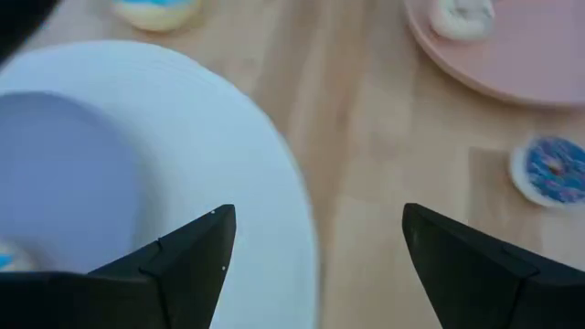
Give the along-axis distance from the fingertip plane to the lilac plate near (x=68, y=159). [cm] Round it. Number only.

10

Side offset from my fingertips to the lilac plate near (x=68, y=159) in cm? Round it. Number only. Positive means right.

-17

